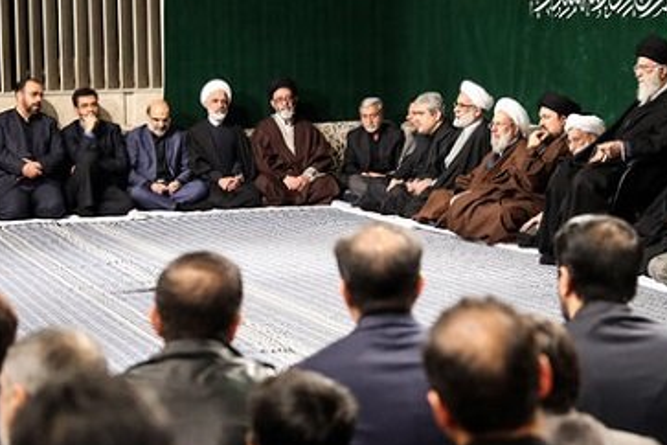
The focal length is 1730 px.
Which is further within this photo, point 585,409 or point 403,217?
point 403,217

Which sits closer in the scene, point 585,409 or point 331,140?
point 585,409

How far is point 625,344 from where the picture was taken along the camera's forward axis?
3.43m

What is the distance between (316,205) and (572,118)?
2559mm

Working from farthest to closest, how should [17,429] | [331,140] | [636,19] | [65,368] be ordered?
1. [331,140]
2. [636,19]
3. [65,368]
4. [17,429]

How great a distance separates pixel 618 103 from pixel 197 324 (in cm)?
655

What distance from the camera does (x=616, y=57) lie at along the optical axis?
31.3 feet

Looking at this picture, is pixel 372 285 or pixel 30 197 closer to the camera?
pixel 372 285

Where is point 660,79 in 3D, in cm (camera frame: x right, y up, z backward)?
(169, 73, -887)

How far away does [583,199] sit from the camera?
8.53 metres

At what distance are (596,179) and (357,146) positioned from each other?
2.87 metres

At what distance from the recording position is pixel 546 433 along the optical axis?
108 inches

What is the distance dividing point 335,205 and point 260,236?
1563mm

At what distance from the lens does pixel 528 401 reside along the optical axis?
232 cm

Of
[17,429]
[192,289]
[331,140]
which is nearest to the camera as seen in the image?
[17,429]

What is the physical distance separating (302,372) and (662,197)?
6079 mm

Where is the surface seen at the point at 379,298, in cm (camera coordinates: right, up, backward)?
(9, -15, -347)

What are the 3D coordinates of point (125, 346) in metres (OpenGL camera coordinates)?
(-0.78, -0.46, -6.50)

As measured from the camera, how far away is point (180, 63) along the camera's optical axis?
11578mm

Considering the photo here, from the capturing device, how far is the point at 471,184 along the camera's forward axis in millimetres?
9698

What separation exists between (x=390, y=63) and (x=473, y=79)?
1.16m

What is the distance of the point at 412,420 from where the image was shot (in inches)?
126

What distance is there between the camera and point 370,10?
12.1m
